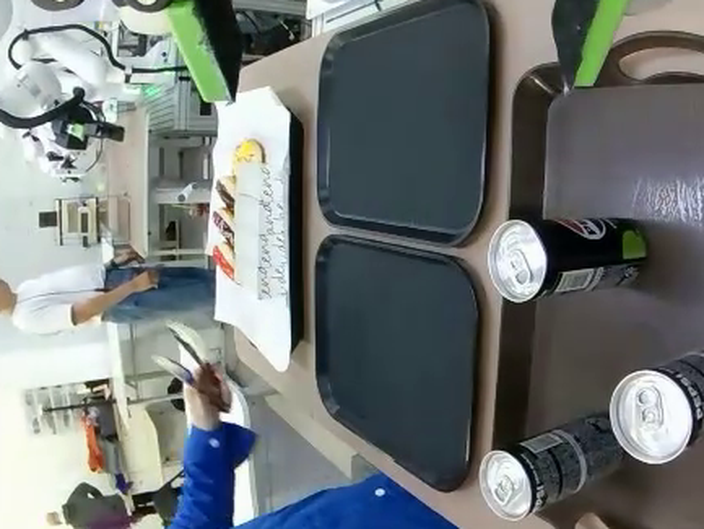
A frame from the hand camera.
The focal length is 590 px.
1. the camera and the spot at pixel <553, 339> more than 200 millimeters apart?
yes
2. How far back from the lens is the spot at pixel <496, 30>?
519 millimeters
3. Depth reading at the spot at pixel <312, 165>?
862 millimeters
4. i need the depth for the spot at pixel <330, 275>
824 millimeters
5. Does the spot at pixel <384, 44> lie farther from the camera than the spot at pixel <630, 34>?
yes
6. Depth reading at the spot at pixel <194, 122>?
2805 millimeters
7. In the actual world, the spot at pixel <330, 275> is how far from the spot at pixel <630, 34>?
541 millimeters
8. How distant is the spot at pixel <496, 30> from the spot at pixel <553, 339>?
293 millimeters
